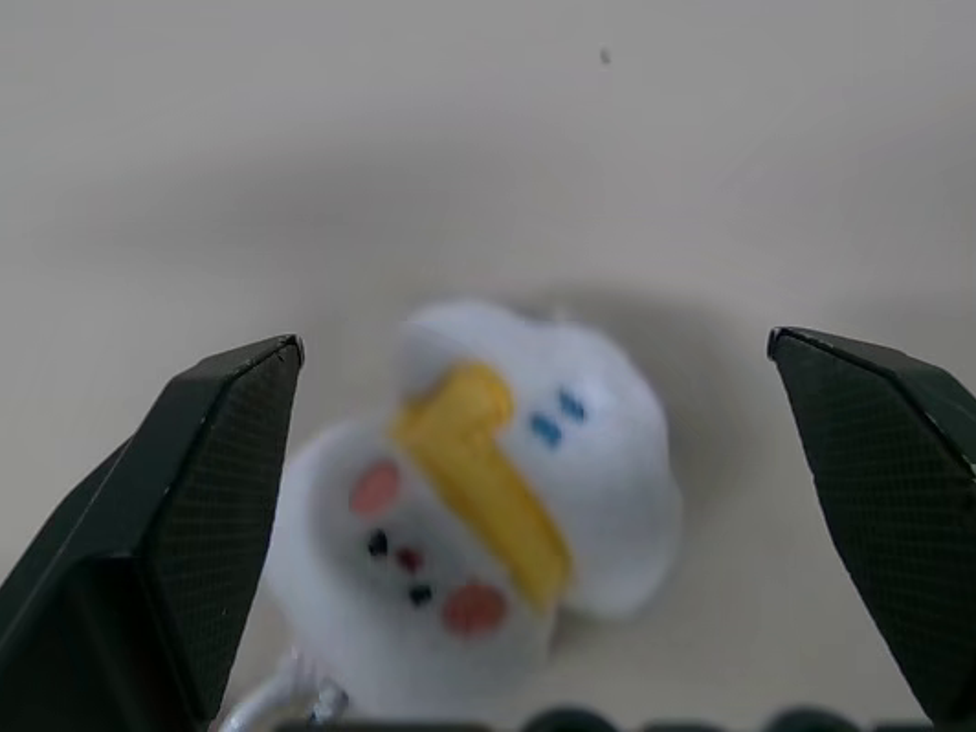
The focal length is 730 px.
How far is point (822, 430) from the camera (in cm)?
9.3
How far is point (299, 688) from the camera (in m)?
0.14
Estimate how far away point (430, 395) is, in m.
0.14
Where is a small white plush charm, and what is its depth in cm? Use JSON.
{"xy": [477, 512], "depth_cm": 12.1}
